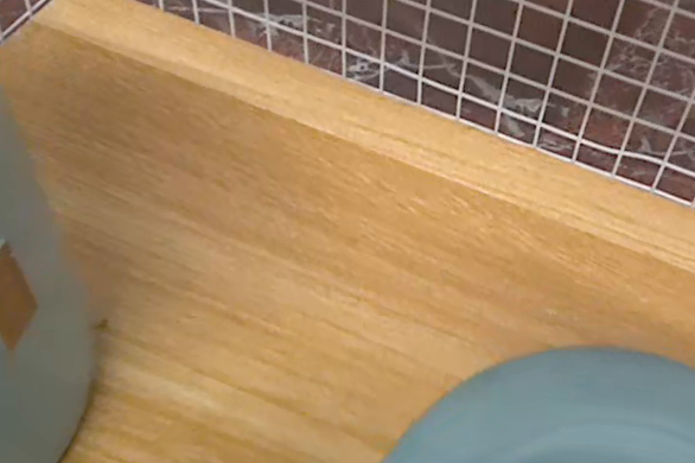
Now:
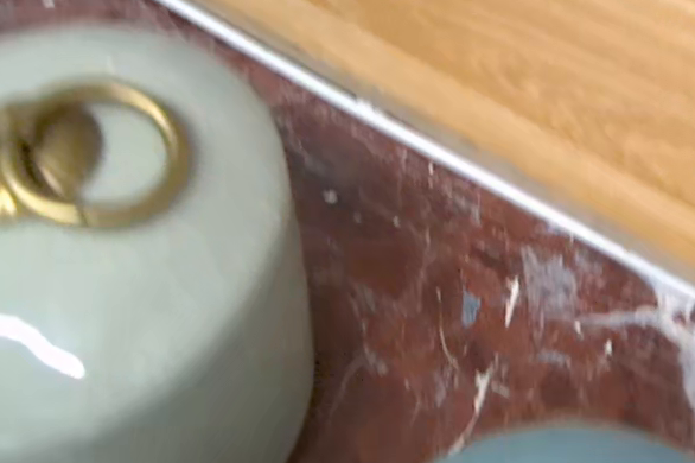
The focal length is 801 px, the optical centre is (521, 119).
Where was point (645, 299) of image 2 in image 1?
out of view
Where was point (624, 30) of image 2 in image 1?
out of view
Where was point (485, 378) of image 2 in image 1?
out of view
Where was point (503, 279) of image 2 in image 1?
out of view
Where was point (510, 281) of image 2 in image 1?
out of view
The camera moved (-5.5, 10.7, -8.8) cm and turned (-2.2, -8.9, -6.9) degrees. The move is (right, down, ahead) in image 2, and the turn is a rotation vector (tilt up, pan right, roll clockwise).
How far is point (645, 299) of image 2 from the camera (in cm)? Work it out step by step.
Same point in image 1: out of view, so can't triangulate
Estimated depth ≈ 22.0 cm
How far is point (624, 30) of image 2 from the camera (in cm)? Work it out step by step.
Same point in image 1: out of view, so can't triangulate
Estimated depth ≈ 26.4 cm
